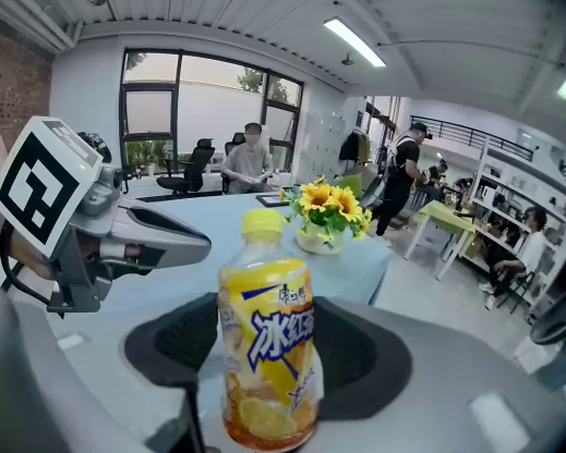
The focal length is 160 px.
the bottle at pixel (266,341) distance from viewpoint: 72 mm
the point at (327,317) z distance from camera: 79 mm
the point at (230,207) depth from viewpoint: 594 mm
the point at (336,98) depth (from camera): 3382 mm
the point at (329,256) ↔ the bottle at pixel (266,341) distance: 371 mm
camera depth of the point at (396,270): 1693 mm
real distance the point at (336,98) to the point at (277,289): 4815 mm
